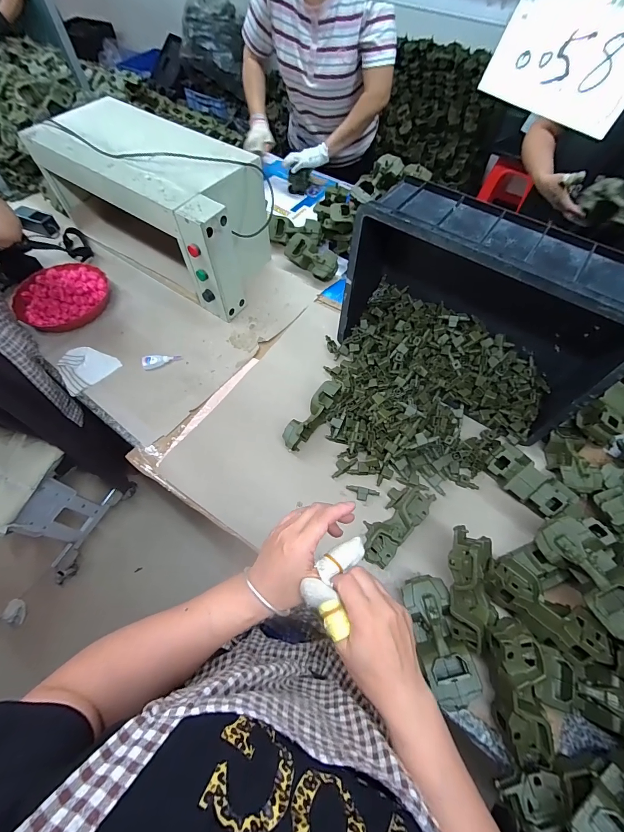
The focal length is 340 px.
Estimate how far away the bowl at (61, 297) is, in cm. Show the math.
Opposite edges: (12, 310), (110, 284)
True size ~ 28.3 cm
Size in the image = sqrt((110 - 12)**2 + (310 - 284)**2) = 101 px
Depth = focal length * true size / size in the image = 340 * 28.3 / 101 = 95.3 cm
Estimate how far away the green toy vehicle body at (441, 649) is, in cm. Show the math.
Opposite edges: (416, 577), (464, 709)
True size ~ 23.7 cm
Size in the image = sqrt((464 - 416)**2 + (709 - 577)**2) = 140 px
Depth = focal length * true size / size in the image = 340 * 23.7 / 140 = 57.6 cm
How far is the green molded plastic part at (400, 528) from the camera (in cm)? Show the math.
Opposite edges: (420, 486), (366, 561)
True size ~ 18.1 cm
Size in the image = sqrt((420 - 366)**2 + (561 - 486)**2) = 92 px
Depth = focal length * true size / size in the image = 340 * 18.1 / 92 = 66.9 cm
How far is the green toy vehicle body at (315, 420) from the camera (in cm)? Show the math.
Opposite edges: (340, 383), (286, 447)
True size ~ 18.8 cm
Size in the image = sqrt((340 - 286)**2 + (447 - 383)**2) = 84 px
Depth = focal length * true size / size in the image = 340 * 18.8 / 84 = 76.1 cm
